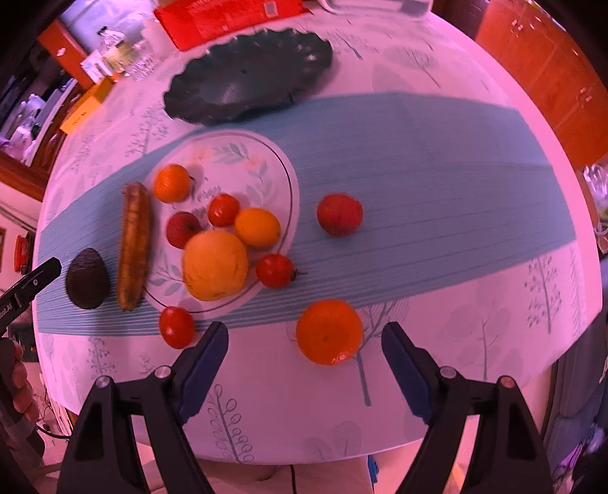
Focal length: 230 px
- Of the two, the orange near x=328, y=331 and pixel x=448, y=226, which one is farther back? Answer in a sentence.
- Pixel x=448, y=226 is more distant.
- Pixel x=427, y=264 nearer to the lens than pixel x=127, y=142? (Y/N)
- Y.
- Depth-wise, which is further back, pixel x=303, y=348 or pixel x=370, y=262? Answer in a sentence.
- I think pixel x=370, y=262.
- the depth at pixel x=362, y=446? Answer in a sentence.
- Pixel x=362, y=446 sits about 152 millimeters away.
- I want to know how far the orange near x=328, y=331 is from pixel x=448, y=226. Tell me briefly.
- ~143 millimeters
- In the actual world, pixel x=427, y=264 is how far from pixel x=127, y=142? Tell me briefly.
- About 428 millimeters apart.
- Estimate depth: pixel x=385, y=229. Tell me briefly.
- Roughly 185 millimeters.
